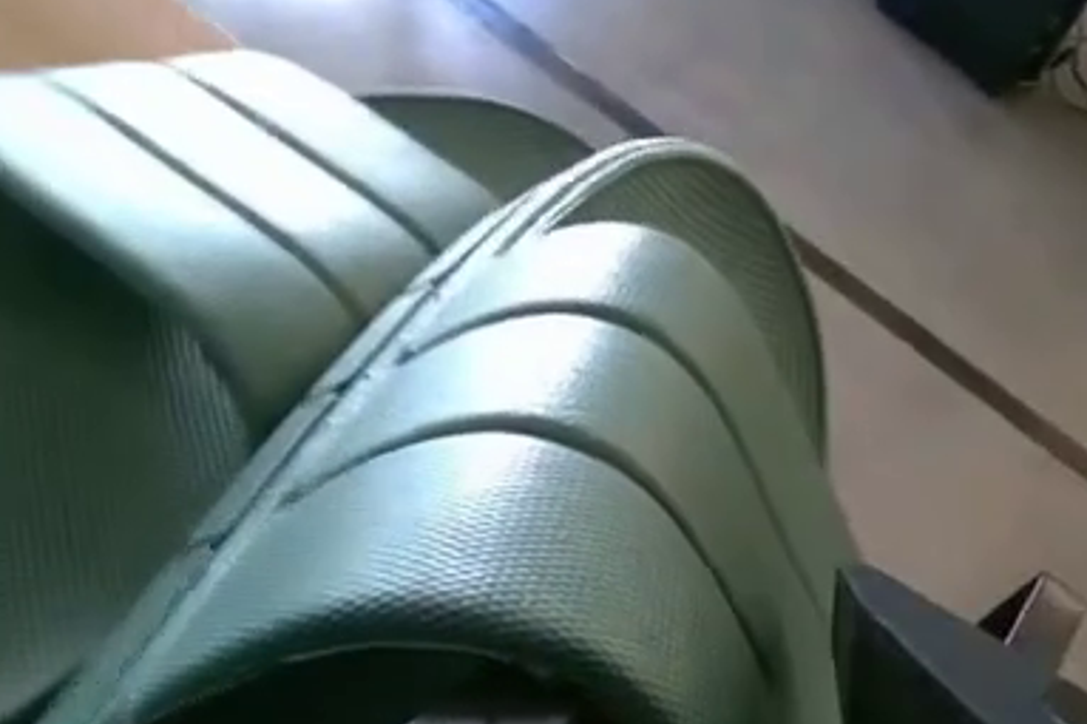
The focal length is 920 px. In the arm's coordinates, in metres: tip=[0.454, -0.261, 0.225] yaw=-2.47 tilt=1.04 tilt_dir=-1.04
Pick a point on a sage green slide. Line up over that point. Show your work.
Sage green slide: pixel (532, 498)
Where the gripper would land: (749, 600)
Gap right in the picture: about -0.028 m
Gap up in the picture: about -0.003 m
Picture right, in the arm's axes = (cos(yaw), sin(yaw)) = (cos(-2.47), sin(-2.47)) = (-0.783, -0.622)
Picture up, in the arm's axes = (-sin(yaw), cos(yaw)) = (0.622, -0.783)
Move = gap right * picture right + gap up * picture up = -0.028 * (-0.783, -0.622) + (-0.003) * (0.622, -0.783) = (0.020, 0.020) m
Goal = tip + move = (0.454, -0.261) + (0.020, 0.020) = (0.474, -0.241) m
Length of the move = sqrt(0.020^2 + 0.020^2) = 0.028 m
Already lined up (within 0.02 m)? 0.028 >= 0.02, so no
